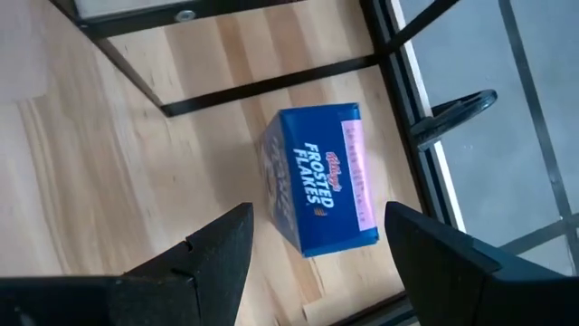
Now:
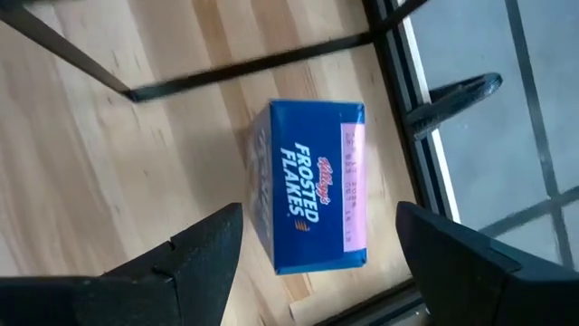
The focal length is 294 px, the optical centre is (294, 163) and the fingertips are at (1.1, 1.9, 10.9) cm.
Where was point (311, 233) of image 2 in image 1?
[328, 217]
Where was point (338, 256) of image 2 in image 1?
[355, 235]
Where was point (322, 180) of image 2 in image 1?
[332, 171]
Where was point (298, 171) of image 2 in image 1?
[310, 166]
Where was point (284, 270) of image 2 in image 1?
[309, 252]
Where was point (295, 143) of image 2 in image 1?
[305, 143]
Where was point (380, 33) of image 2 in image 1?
[384, 56]
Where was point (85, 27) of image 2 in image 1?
[128, 52]
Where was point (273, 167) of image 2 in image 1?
[289, 166]
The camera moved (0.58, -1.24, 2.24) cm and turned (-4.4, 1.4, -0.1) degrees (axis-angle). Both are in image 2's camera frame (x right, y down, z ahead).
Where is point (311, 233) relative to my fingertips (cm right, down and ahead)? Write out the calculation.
In image 1: (328, 217)
Lens distortion: small
Corrected for the turn = (328, 217) rotated by (4.4, -1.4, 0.1) degrees = (320, 194)
Disparity in y = 194 - 233 = -39 px
Pixels from centre = 194 - 163 = 31 px
Depth = (focal length * move down - pixels from centre * move ahead) / disparity = (294 * (-1.24) - 31 * 2.24) / (-39) = (-364.56 - 69.44) / (-39) = -434 / (-39) = 11.1 cm
Right of the camera = (x - centre x) * depth / focal length = (311 - 294) * 11.1 / 294 = 0.6 cm
Down from the camera = (y - centre y) * depth / focal length = (233 - 163) * 11.1 / 294 = 2.6 cm
Offset = (right, down, depth) - fingertips = (0.6, 2.6, 11.1) - (1.1, 1.9, 10.9) = (-0.5, 0.7, 0.2) cm
Between the fingers? yes
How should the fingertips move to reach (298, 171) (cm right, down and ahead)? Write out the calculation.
In image 1: (310, 166)
Lens distortion: small
Corrected for the turn = (310, 166) rotated by (4.4, -1.4, 0.1) degrees = (303, 143)
Disparity in y = 143 - 171 = -28 px
Pixels from centre = 143 - 163 = -20 px
Depth = (focal length * move down - pixels from centre * move ahead) / disparity = (294 * (-1.24) - (-20) * 2.24) / (-28) = (-364.56 - (-44.8)) / (-28) = -319.76 / (-28) = 11.4 cm
Right of the camera = (x - centre x) * depth / focal length = (298 - 294) * 11.4 / 294 = 0.2 cm
Down from the camera = (y - centre y) * depth / focal length = (171 - 163) * 11.4 / 294 = 0.3 cm
Offset = (right, down, depth) - fingertips = (0.2, 0.3, 11.4) - (1.1, 1.9, 10.9) = (-0.9, -1.6, 0.5) cm
Between the fingers? maybe
